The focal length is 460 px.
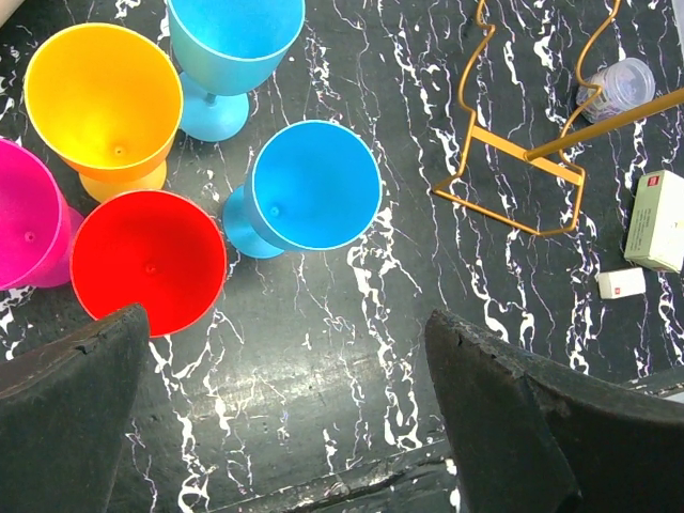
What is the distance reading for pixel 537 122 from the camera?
1.886 feet

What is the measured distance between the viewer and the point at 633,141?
0.631 metres

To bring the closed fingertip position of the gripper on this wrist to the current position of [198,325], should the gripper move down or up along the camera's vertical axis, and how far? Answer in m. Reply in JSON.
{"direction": "down", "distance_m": 0.044}

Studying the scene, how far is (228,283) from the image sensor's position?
16.67 inches

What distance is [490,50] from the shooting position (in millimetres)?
558

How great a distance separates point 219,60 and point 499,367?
0.817ft

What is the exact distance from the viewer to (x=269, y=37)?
1.063 ft

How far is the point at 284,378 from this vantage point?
437mm

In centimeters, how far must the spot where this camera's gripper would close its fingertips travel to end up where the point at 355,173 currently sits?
19.0

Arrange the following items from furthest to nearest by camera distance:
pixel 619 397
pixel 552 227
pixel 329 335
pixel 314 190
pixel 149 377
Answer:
pixel 552 227 → pixel 329 335 → pixel 149 377 → pixel 314 190 → pixel 619 397

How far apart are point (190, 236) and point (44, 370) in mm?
218

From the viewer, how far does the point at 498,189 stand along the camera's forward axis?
0.546 meters

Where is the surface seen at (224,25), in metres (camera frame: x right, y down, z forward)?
(-0.086, -0.170, 0.332)

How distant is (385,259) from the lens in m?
0.486

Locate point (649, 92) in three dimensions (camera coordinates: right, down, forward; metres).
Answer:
(0.351, -0.188, 0.567)

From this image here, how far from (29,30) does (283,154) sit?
0.872ft

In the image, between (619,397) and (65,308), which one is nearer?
(619,397)

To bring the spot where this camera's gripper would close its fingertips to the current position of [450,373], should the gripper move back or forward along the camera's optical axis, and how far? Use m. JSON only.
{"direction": "back", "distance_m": 0.018}

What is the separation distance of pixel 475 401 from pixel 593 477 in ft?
0.140

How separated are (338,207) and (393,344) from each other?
0.195m

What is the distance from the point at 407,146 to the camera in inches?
19.93

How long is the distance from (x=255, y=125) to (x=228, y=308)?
17.9cm

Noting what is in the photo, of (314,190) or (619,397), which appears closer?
(619,397)

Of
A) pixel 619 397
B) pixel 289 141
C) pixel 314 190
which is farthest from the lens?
pixel 314 190

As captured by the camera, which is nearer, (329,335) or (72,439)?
(72,439)

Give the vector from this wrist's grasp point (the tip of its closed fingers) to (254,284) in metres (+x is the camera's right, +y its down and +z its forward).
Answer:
(-0.065, 0.008, 0.285)

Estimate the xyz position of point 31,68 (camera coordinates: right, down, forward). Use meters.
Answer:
(-0.165, -0.100, 0.229)
